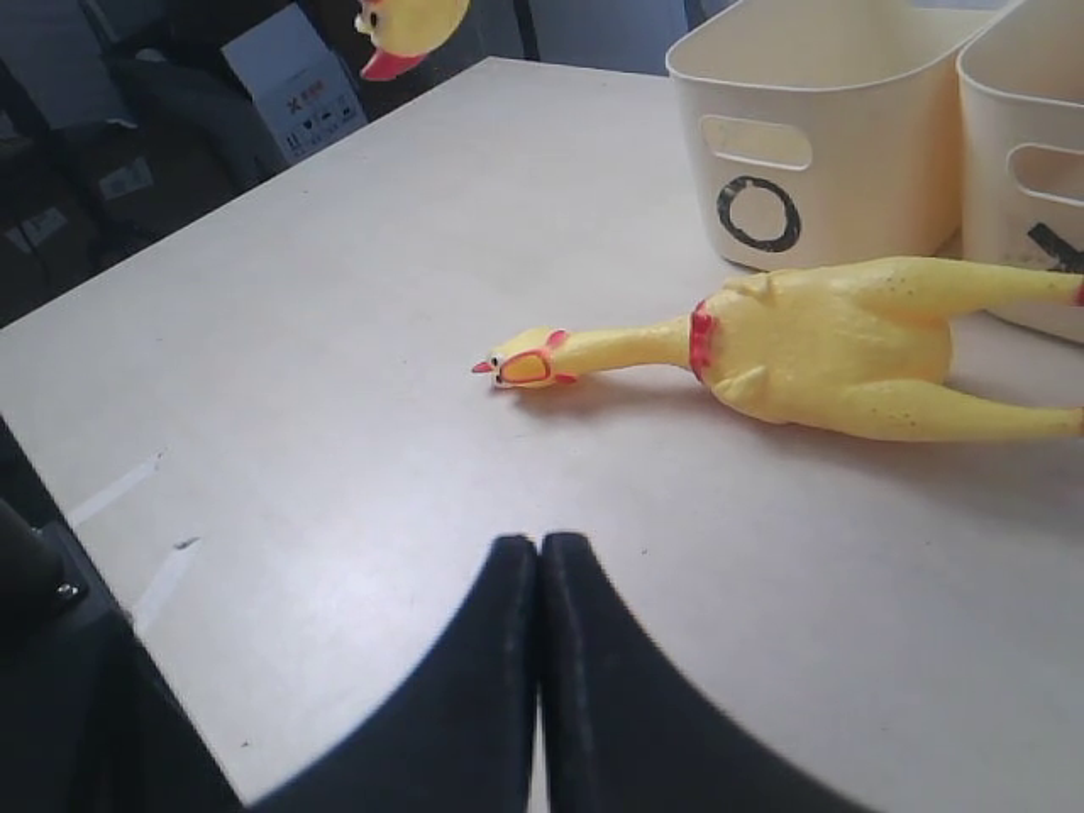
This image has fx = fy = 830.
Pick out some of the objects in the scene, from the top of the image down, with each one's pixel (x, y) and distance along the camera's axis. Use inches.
1. beige plastic bin: [1023, 77], 18.8 in
2. white cardboard box: [304, 94], 68.0 in
3. beige plastic bin: [818, 132], 18.3 in
4. yellow rubber chicken: [861, 349], 16.4 in

